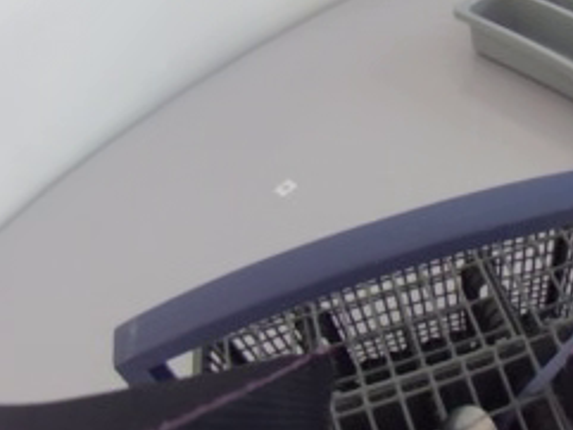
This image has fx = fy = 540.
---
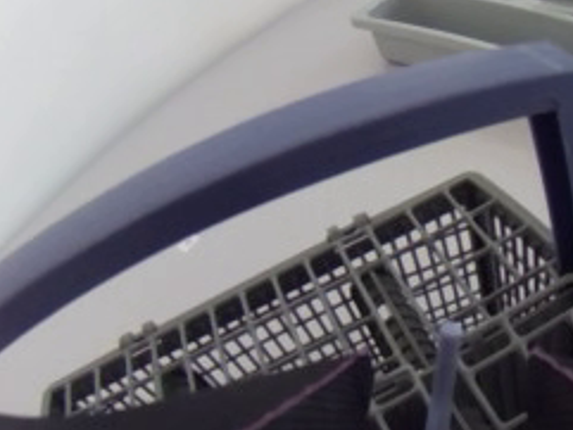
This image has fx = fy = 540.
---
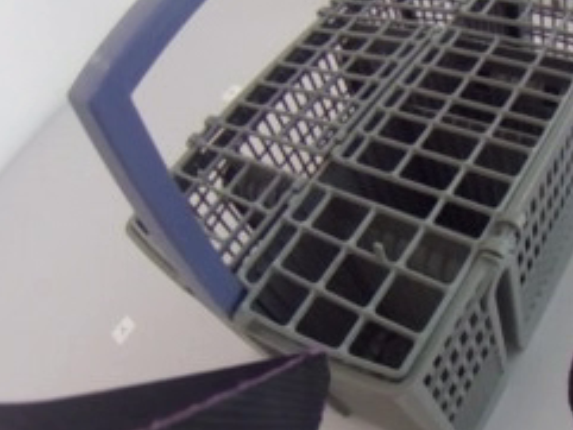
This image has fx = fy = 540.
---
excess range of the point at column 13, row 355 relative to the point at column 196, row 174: 18.1 centimeters.
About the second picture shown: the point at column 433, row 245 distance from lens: 19.8 centimeters.
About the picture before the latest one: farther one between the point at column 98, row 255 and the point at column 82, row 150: The point at column 82, row 150.
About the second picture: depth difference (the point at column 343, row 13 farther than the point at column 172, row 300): 28.3 centimeters.
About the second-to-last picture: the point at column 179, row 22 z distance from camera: 67.7 centimeters.
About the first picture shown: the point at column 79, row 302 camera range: 49.7 centimeters.
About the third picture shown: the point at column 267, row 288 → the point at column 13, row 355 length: 34.0 centimeters.
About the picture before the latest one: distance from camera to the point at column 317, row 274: 20.6 centimeters.
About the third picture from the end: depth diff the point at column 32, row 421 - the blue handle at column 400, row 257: -9.6 centimeters.
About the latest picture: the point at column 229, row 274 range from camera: 17.1 centimeters.
